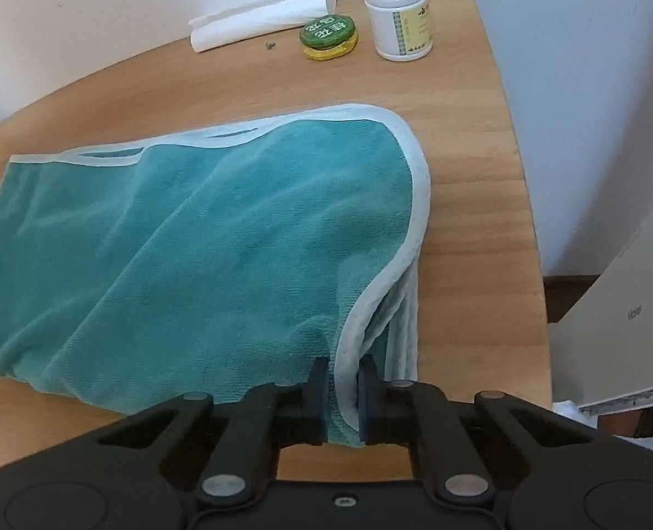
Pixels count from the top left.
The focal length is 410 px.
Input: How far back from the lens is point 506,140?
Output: 8.5 inches
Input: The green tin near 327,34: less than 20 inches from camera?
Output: yes
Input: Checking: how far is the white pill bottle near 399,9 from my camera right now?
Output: 8.3 inches
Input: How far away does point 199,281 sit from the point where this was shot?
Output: 8.1 inches
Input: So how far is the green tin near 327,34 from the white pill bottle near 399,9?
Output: 2.9 inches
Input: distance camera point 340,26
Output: 10.6 inches
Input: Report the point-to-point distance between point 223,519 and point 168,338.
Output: 6.5 inches
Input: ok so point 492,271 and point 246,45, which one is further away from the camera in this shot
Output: point 246,45
